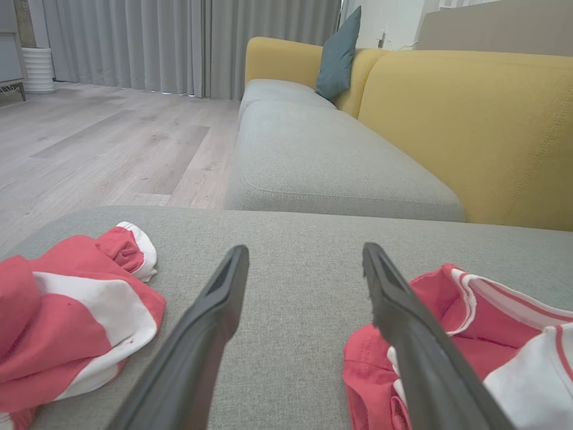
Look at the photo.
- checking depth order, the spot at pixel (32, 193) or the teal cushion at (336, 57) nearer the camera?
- The spot at pixel (32, 193).
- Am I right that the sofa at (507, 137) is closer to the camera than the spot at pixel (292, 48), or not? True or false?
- True.
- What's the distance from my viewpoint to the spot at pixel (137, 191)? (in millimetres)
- 1250 millimetres.
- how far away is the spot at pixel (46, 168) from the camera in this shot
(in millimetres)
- 1348 millimetres.
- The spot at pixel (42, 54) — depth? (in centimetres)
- 256.2 centimetres.
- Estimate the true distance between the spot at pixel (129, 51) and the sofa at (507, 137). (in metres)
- 3.765 metres.
